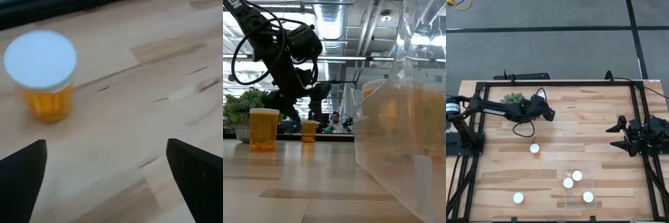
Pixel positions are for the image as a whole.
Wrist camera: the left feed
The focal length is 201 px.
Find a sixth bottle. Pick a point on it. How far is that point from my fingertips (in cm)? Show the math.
Where the fingertips would meet: pixel (109, 148), depth ≈ 11.0 cm
Sixth bottle: pixel (41, 74), depth ≈ 12.1 cm
Forward = object depth - fingertip depth = 12.1 - 11.0 = 1.1 cm
Right of the fingertips ≈ -4.0 cm
Down from the fingertips ≈ -4.3 cm
Straight-line distance = √(forward² + right² + down²) = √(1.1² + (-4.0)² + (-4.3)²) = 6.0 cm
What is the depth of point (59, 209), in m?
0.150
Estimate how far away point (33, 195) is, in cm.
8.9
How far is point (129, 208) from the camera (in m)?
0.155
